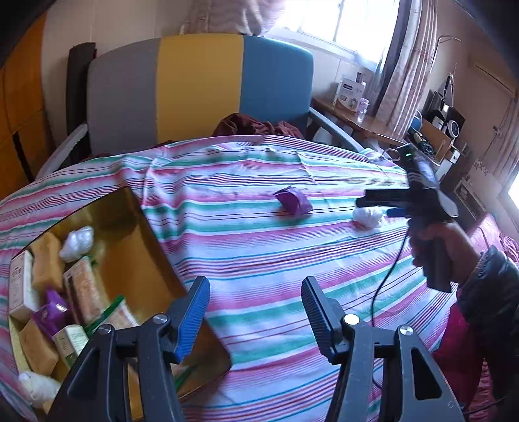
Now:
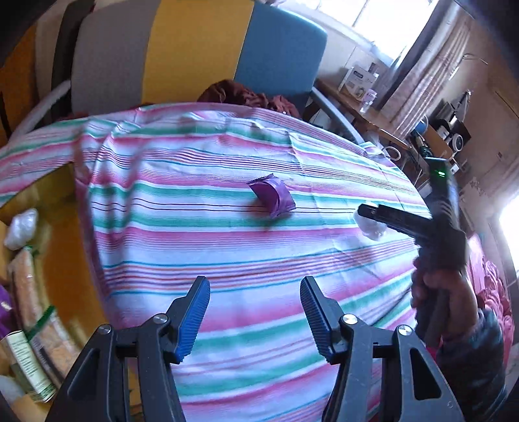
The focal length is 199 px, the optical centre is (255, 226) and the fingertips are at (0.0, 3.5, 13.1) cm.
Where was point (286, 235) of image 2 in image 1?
[309, 230]
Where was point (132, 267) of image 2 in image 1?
[194, 262]
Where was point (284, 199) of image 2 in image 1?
[304, 203]
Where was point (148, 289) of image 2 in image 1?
[209, 276]
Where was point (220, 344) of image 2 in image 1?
[271, 314]
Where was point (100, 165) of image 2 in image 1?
[147, 191]
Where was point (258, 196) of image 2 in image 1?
[283, 204]
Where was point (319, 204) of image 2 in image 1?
[332, 205]
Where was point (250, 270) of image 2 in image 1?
[286, 257]
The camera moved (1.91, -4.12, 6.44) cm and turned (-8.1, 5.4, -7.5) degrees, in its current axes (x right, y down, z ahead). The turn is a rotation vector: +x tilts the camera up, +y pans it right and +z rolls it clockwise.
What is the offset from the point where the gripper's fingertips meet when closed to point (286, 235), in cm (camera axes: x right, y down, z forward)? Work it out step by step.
Match in image 1: (309, 230)
Lens distortion: small
With the camera's turn undone = (309, 230) rotated by (8.1, -5.4, 7.5) degrees = (290, 208)
Parallax in y = 208 − 235 = -27 px
Pixels from centre = 208 − 226 = -18 px
Depth = (focal length × move down − pixels from centre × move ahead) ÷ parallax = (199 × (-4.12) − (-18) × 6.44) ÷ (-27) = (-819.88 − (-115.92)) ÷ (-27) = -703.96 ÷ (-27) = 26.1 cm
Right of the camera ≈ 4.2 cm
Down from the camera ≈ 1.1 cm
Offset = (right, down, depth) − fingertips = (4.2, 1.1, 26.1) − (0.0, 3.5, 13.1) = (4.2, -2.4, 13.0) cm
Is that point where the fingertips would close? no
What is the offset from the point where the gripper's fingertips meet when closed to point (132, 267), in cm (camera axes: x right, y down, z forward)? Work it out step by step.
Match in image 1: (194, 262)
Lens distortion: too large to triangulate
Depth ≈ 16.5 cm
Right of the camera ≈ -11.9 cm
Down from the camera ≈ 4.0 cm
Offset = (right, down, depth) − fingertips = (-11.9, 4.0, 16.5) − (0.0, 3.5, 13.1) = (-11.9, 0.5, 3.4) cm
Is that point where the fingertips would close? no
